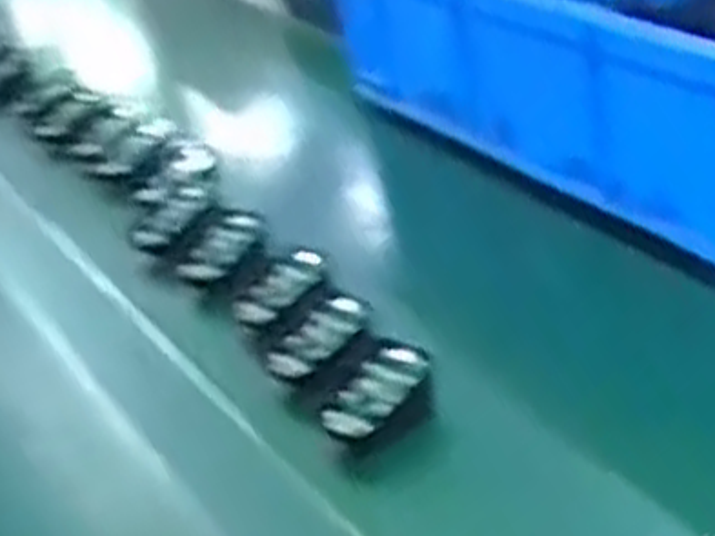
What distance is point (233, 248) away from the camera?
1033 mm

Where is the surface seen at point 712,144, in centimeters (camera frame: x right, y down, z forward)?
(21.7, -7.6, 83.4)

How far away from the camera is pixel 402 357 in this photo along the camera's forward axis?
76.9 cm

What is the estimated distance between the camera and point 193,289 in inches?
38.86

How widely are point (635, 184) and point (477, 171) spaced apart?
1.081 feet

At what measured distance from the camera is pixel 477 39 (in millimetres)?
1167

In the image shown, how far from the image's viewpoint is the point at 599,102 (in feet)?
3.071

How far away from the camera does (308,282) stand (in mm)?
913

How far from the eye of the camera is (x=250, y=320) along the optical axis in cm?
92.1

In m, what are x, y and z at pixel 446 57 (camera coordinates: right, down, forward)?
(0.074, -0.172, 1.140)

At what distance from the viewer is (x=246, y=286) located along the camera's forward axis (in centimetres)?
89.9

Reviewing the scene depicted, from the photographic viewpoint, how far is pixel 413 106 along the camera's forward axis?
1.188 meters

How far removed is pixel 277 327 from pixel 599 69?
0.277 meters

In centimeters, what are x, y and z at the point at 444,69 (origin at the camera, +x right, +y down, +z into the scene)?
(7.4, -16.5, 116.3)
